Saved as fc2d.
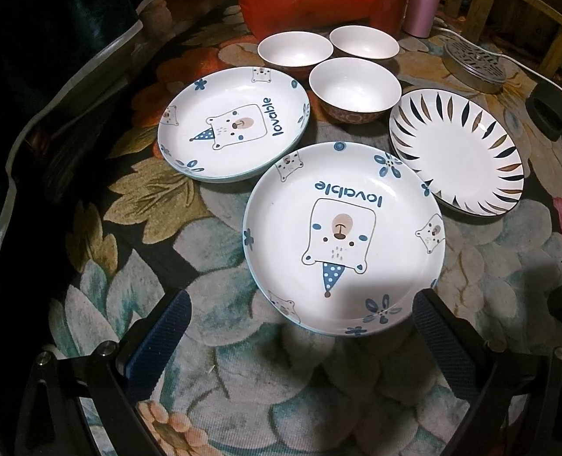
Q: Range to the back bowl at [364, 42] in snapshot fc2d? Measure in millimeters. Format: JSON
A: {"result_mm": 348}
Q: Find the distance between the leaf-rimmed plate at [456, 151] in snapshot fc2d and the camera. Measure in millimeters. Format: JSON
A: {"result_mm": 288}
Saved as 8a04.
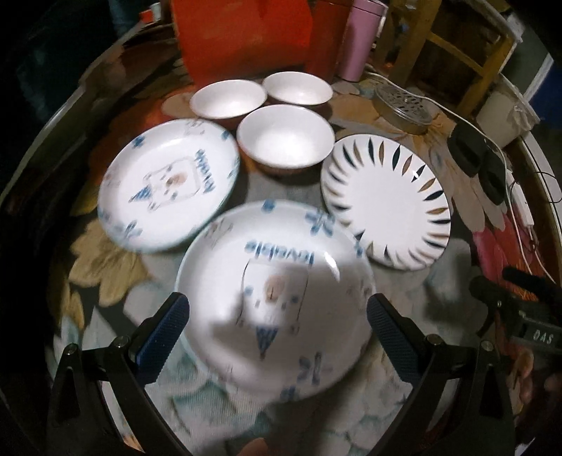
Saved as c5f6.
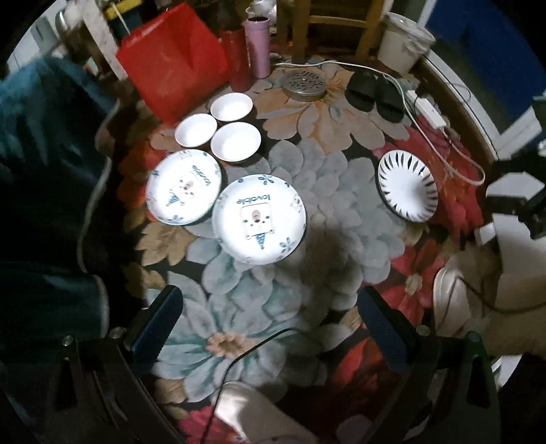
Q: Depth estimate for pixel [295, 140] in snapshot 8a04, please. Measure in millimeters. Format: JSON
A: {"result_mm": 268}
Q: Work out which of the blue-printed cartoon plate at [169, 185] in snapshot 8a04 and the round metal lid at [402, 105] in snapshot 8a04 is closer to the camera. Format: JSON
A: {"result": "blue-printed cartoon plate"}
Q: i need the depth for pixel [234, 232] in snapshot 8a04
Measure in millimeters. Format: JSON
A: {"result_mm": 216}
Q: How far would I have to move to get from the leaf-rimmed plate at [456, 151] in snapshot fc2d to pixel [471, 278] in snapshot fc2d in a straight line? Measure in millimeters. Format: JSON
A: {"result_mm": 170}
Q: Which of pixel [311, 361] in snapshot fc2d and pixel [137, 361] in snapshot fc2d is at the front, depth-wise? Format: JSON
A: {"result": "pixel [137, 361] in snapshot fc2d"}
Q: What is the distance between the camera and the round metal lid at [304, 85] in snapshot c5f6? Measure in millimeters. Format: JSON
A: {"result_mm": 504}
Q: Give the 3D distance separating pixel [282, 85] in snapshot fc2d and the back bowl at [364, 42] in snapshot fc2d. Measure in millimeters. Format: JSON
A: {"result_mm": 182}
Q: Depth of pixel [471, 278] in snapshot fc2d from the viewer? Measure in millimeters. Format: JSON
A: {"result_mm": 230}
